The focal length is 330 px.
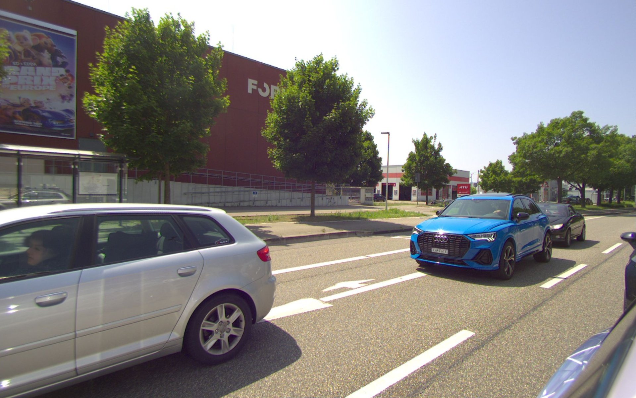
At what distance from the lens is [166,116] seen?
43.1 feet

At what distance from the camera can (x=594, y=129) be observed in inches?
1379

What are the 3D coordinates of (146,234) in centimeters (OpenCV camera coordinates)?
(-164, 37, 324)

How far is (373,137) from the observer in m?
43.5

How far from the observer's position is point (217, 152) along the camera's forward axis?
26.3m

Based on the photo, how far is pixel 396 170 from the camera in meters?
67.7

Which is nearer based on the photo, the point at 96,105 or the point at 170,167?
the point at 96,105

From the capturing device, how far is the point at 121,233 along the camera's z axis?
3234 mm

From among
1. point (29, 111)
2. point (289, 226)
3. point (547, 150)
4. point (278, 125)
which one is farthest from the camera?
point (547, 150)

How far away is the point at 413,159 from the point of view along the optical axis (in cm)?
4035

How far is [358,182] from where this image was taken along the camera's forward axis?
136 feet

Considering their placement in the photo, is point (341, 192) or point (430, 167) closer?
point (341, 192)

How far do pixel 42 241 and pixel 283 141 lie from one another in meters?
13.6

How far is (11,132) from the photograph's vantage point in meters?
18.4

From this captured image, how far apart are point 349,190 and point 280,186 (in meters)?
10.4

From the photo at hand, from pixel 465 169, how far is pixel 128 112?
78072 millimetres

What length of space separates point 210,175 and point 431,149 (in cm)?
2618

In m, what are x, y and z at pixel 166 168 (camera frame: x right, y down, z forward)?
(-5.92, -1.02, 13.19)

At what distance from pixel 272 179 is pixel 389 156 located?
1120 centimetres

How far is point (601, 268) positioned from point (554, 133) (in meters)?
35.6

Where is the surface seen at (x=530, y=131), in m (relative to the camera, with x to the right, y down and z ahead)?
(25.75, -7.23, 39.01)

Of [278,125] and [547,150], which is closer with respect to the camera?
[278,125]

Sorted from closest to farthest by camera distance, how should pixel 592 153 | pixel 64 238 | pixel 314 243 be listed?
pixel 64 238
pixel 314 243
pixel 592 153
